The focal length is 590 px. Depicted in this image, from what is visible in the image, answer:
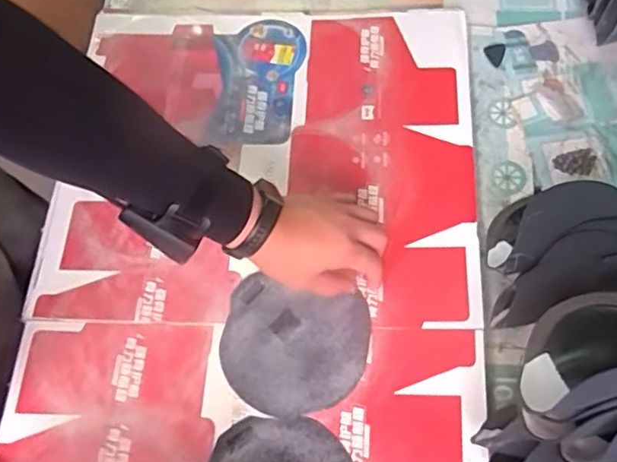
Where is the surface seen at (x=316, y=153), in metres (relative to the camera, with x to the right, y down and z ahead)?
(0.012, -0.091, 0.677)

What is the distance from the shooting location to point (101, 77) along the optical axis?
0.429 metres

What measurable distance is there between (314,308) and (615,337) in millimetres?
290

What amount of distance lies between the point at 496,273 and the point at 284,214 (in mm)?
242

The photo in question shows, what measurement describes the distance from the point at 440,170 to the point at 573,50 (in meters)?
0.250

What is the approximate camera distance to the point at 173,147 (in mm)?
465

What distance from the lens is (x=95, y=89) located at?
1.396 feet

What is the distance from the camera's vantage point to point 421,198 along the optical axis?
640mm

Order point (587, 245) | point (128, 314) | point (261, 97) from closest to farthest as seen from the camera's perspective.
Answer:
point (587, 245) < point (128, 314) < point (261, 97)

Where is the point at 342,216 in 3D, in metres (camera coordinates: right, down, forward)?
(0.034, -0.014, 0.549)

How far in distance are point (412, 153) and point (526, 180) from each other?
0.433 ft

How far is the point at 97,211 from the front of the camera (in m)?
0.682

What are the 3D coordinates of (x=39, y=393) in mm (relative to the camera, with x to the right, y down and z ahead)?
(-257, 157, 622)

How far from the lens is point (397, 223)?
25.01 inches

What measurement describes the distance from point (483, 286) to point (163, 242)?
0.325 meters

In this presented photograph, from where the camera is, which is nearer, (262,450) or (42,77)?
(42,77)

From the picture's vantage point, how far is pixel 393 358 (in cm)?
59.3

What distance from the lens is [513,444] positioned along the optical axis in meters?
0.479

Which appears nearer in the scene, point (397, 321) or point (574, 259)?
point (574, 259)

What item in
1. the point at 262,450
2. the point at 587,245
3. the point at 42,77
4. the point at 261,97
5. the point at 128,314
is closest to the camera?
the point at 42,77

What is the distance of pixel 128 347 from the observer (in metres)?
0.628

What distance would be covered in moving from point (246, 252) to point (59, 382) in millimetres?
246

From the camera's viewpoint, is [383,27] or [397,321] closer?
[397,321]
